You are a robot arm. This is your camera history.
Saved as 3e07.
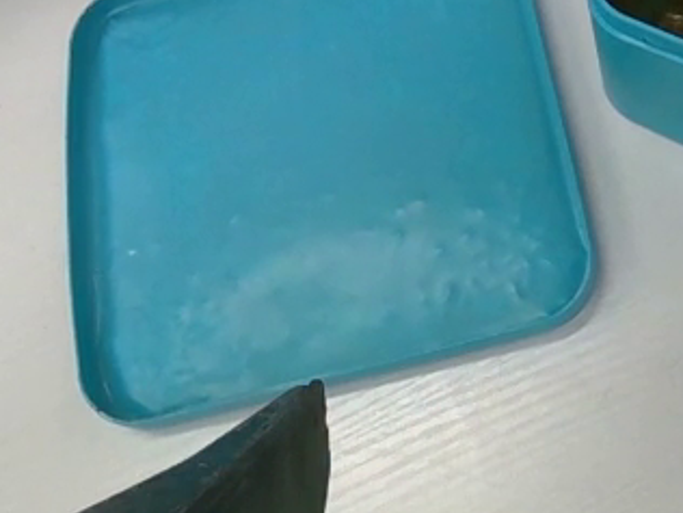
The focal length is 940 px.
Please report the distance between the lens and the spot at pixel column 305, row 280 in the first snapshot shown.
13.4 inches
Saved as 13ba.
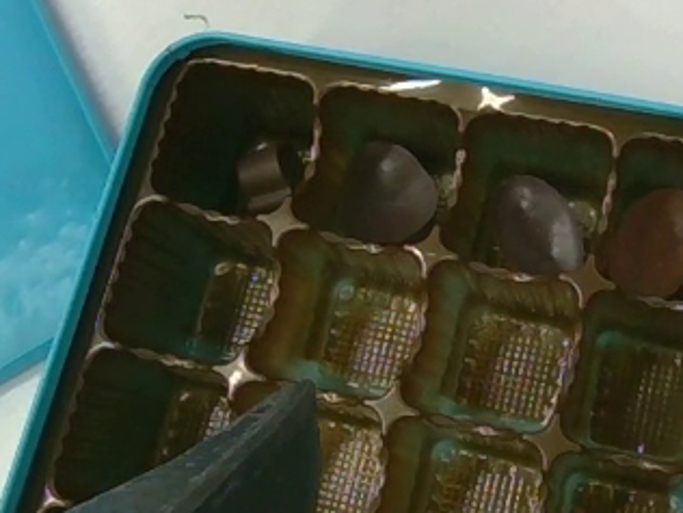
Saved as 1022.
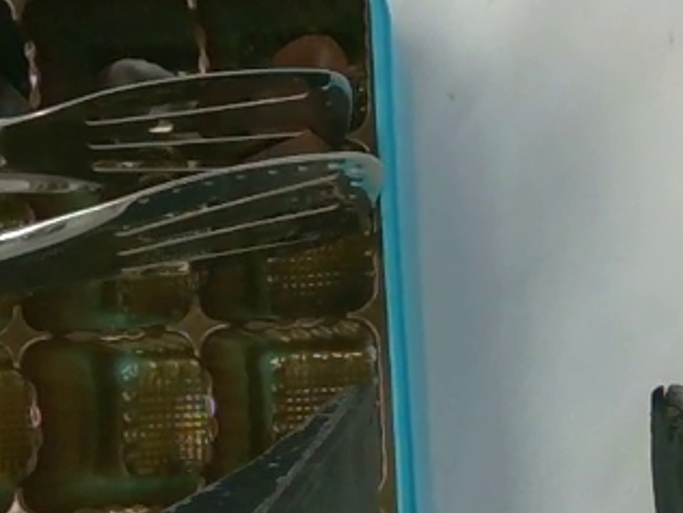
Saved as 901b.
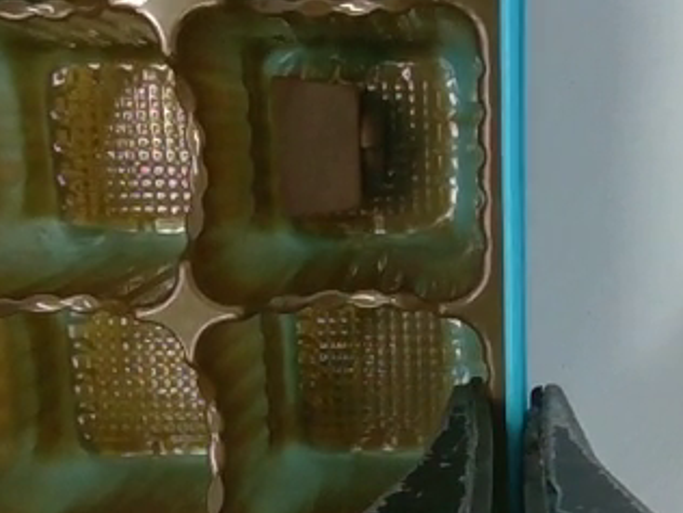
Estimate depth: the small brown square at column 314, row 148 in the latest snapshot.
7.1 inches
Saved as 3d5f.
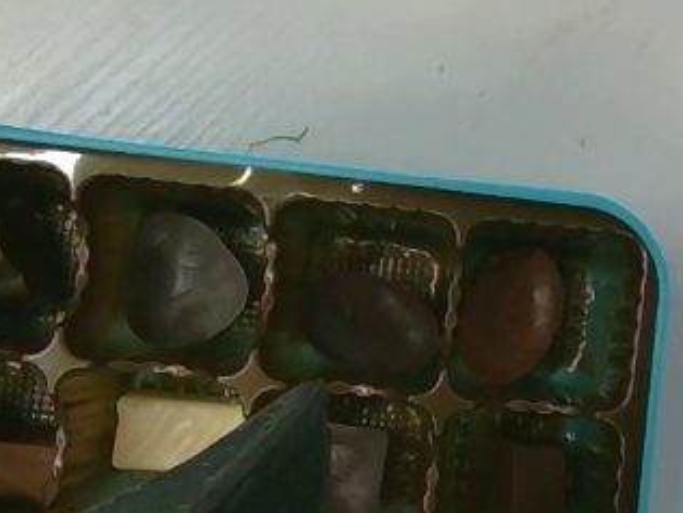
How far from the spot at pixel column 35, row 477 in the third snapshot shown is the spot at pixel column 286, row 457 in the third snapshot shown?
6.2 inches
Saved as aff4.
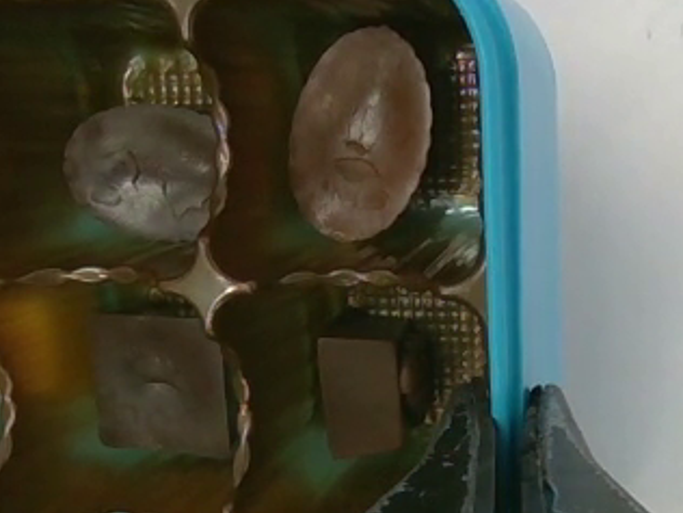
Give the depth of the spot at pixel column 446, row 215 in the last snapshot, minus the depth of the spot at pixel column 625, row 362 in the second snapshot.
-3.5 inches
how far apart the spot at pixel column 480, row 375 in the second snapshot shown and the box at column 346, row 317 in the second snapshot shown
1.7 inches
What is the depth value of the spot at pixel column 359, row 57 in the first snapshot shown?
14.4 inches
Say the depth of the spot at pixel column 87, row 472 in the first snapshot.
13.6 inches
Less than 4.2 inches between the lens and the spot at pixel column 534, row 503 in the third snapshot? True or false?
False
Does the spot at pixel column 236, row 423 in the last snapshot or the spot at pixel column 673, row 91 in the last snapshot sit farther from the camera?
The spot at pixel column 673, row 91 in the last snapshot
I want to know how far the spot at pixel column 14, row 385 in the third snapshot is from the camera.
10.0 inches
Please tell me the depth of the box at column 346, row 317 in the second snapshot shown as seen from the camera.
11.0 inches
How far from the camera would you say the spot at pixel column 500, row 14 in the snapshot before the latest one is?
10.3 inches
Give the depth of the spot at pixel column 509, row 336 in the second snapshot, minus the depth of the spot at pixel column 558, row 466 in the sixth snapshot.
6.4 inches
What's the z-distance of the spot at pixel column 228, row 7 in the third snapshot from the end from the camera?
6.7 inches
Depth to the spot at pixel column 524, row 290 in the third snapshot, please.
10.5 inches
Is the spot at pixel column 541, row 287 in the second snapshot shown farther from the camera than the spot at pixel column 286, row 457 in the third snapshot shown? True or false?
True
